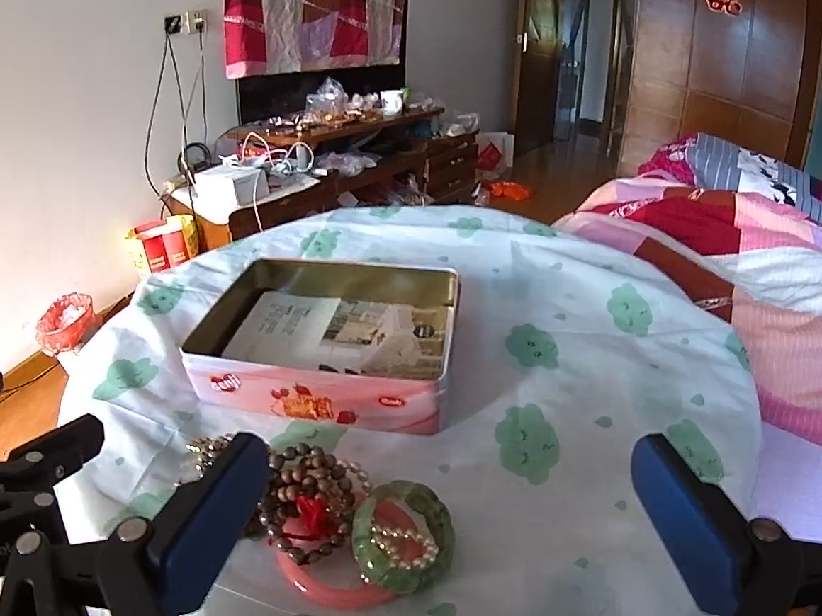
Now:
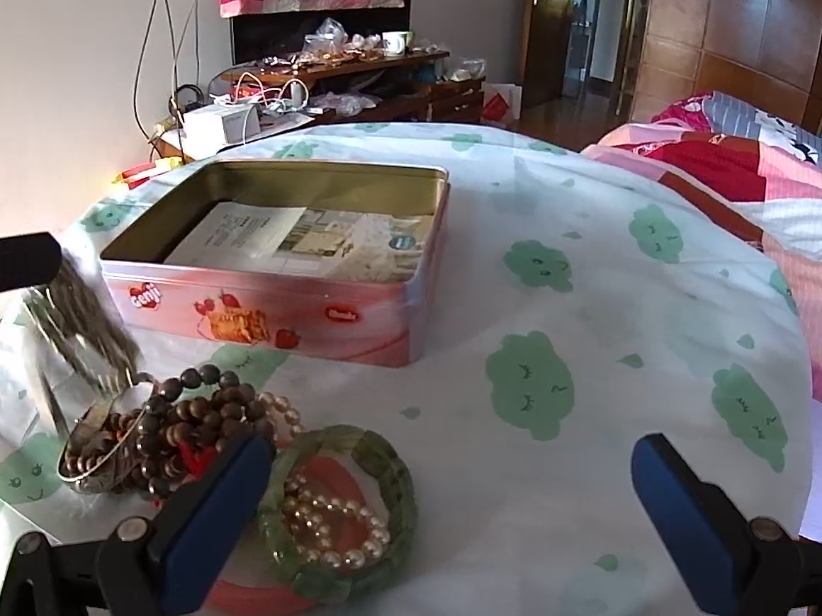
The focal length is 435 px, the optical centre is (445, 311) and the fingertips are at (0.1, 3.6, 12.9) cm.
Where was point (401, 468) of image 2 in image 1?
[441, 507]
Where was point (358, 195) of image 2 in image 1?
[384, 288]
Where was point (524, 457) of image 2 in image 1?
[524, 496]
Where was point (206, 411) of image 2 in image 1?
[304, 475]
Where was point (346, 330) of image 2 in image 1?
[394, 411]
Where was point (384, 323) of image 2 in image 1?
[422, 406]
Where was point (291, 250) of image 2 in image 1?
[334, 339]
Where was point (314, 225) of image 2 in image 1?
[350, 315]
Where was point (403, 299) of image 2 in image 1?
[436, 389]
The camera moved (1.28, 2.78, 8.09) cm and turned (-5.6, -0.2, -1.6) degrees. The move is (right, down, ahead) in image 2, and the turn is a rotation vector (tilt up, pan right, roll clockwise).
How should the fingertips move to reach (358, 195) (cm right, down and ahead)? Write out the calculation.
Same point in image 1: (384, 288)
Lens distortion: too large to triangulate
Estimated depth ≈ 32.2 cm
Right of the camera ≈ -6.7 cm
Down from the camera ≈ -9.0 cm
Offset = (right, down, depth) - fingertips = (-6.7, -9.0, 32.2) - (0.1, 3.6, 12.9) = (-6.8, -12.6, 19.3) cm
Between the fingers? no
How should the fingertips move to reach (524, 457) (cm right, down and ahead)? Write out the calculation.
Same point in image 1: (524, 496)
Lens distortion: small
With the camera's turn undone = (524, 496) rotated by (5.6, 0.2, 1.6) degrees = (518, 450)
Shift in y = 450 - 457 = -7 px, too small to triangulate
Estimated depth ≈ 17.1 cm
Right of the camera ≈ 3.3 cm
Down from the camera ≈ 6.1 cm
Offset = (right, down, depth) - fingertips = (3.3, 6.1, 17.1) - (0.1, 3.6, 12.9) = (3.2, 2.5, 4.2) cm
Between the fingers? no
